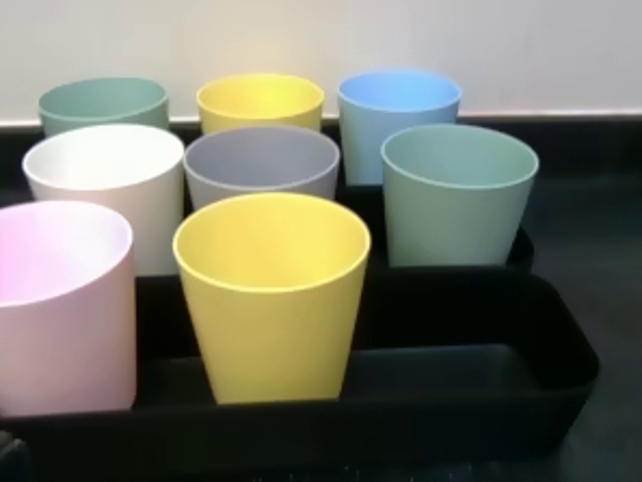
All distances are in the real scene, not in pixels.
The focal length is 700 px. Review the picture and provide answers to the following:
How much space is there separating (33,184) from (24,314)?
0.377 ft

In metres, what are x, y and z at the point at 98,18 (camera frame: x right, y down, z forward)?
(-0.142, -0.141, 0.454)

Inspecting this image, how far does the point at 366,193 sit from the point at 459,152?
6.6 centimetres

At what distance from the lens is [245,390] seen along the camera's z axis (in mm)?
271

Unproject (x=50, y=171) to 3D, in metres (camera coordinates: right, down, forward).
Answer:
(-0.136, -0.035, 0.357)

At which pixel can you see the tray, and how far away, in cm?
[519, 353], 33.2 cm

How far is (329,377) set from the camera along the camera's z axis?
0.276 metres

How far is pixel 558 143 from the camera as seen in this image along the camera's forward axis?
0.498m

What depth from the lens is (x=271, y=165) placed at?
1.212 feet

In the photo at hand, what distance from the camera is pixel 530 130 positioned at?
48.6 centimetres

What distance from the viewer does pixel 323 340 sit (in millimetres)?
260

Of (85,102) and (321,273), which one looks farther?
(85,102)

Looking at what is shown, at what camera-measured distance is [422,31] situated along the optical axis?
455 mm

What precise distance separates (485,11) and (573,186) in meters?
0.144

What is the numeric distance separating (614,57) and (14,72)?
40.3cm

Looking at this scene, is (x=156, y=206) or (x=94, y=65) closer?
(x=156, y=206)

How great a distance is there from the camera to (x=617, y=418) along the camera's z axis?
30.5 cm
